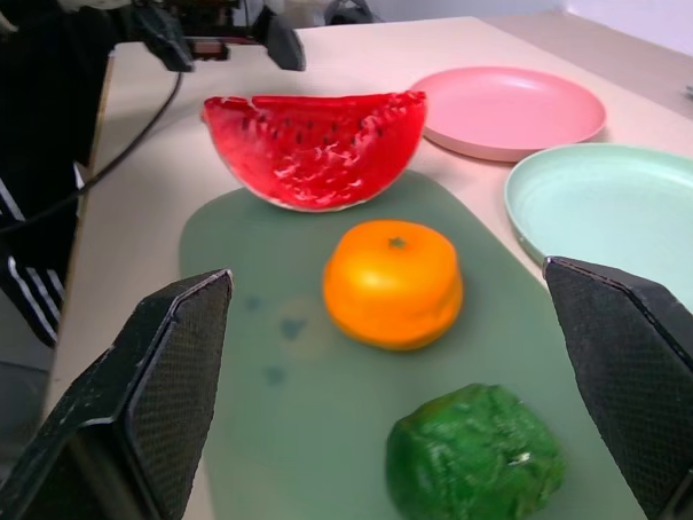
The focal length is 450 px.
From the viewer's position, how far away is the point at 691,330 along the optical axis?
0.065 meters

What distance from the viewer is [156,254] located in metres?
0.316

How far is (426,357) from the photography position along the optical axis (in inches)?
9.83

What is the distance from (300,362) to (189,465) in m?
0.175

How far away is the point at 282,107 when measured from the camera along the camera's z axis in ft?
0.986

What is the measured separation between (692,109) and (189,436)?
0.633 metres

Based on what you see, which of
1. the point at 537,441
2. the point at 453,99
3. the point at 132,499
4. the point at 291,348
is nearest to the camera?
the point at 132,499

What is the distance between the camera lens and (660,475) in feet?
0.216

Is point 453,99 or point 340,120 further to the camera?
point 453,99

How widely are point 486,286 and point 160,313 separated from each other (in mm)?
248

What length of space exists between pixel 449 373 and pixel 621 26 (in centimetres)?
76.7

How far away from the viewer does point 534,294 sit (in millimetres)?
284

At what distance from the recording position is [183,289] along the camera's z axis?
8.1cm

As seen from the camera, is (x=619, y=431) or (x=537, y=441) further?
(x=537, y=441)

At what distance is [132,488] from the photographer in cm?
6.0

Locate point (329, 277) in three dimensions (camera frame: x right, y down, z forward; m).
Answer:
(-0.009, 0.009, 0.232)

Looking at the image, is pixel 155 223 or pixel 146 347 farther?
pixel 155 223

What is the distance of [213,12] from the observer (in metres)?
0.344

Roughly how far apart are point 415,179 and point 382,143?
7.3cm

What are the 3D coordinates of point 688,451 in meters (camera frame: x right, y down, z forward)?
(0.046, 0.026, 0.061)

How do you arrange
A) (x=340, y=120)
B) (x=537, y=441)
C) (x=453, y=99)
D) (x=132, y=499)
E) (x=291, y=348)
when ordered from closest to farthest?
(x=132, y=499), (x=537, y=441), (x=291, y=348), (x=340, y=120), (x=453, y=99)

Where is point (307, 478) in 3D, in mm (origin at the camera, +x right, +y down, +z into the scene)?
(-17, 97, 202)

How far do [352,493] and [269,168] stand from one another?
0.691 ft
